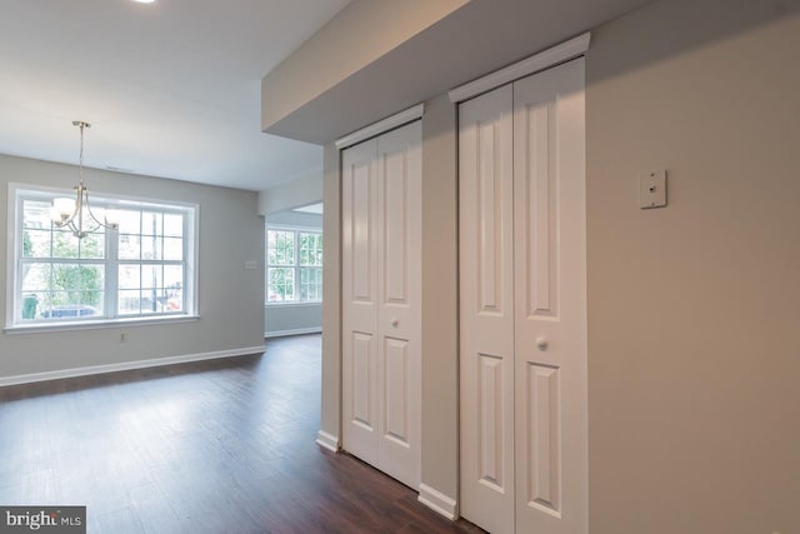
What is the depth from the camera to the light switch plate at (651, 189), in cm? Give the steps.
Edge pixels: (653, 170), (653, 208)
Physical span parallel to the image plane ≈ 13.7 cm
Span in the image = 208 − 170 = 38 px
Focal length ≈ 390 px
Distance from the camera = focal length × physical span / span in the image = 390 × 13.7 / 38 = 140.6 cm
